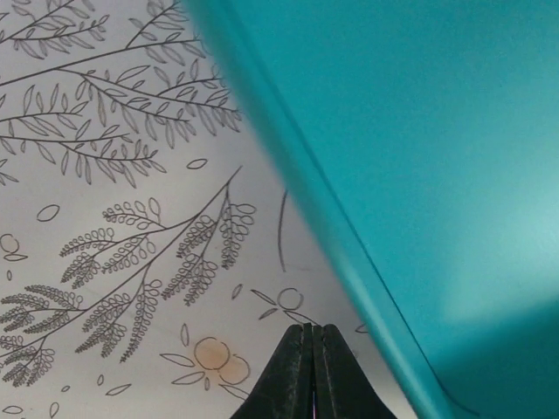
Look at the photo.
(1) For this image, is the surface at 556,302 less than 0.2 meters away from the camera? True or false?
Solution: true
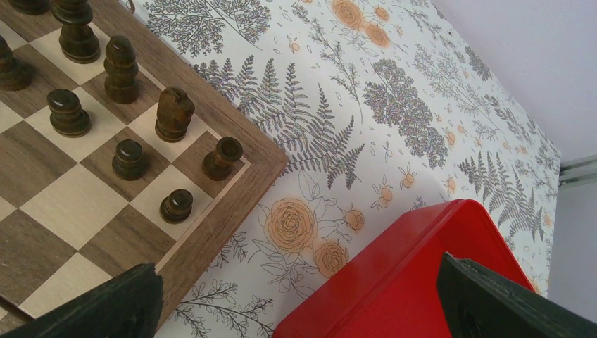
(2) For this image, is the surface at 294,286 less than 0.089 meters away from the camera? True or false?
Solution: false
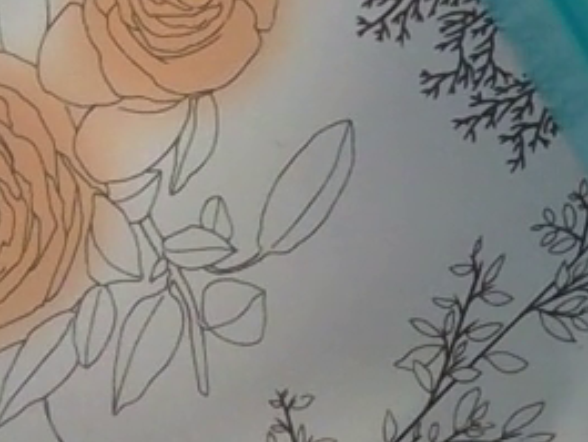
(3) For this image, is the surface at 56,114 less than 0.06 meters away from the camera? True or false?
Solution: false
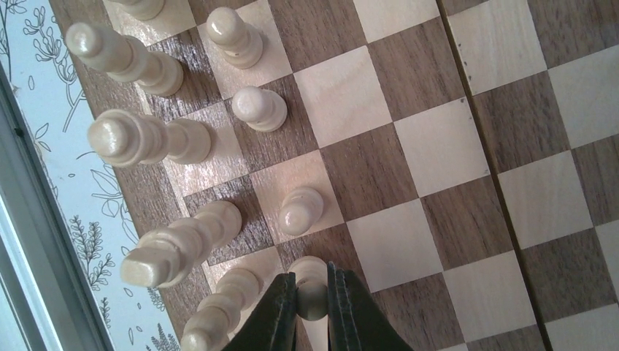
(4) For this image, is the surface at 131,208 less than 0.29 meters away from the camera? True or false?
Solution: true
